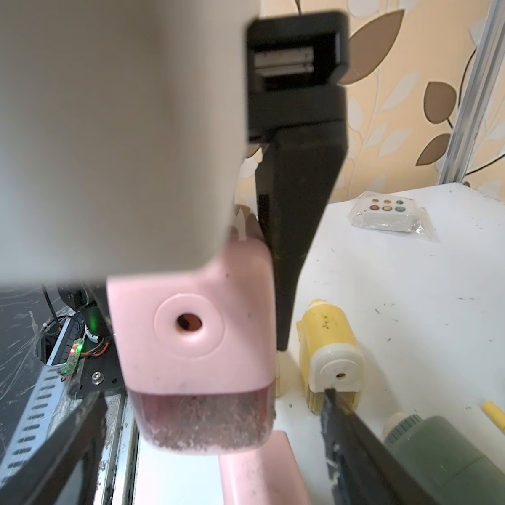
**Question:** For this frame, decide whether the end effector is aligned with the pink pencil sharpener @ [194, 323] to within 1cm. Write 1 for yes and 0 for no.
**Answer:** 0

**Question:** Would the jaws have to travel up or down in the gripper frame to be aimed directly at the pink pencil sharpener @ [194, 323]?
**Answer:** up

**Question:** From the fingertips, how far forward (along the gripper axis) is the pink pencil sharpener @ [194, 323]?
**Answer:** 8mm

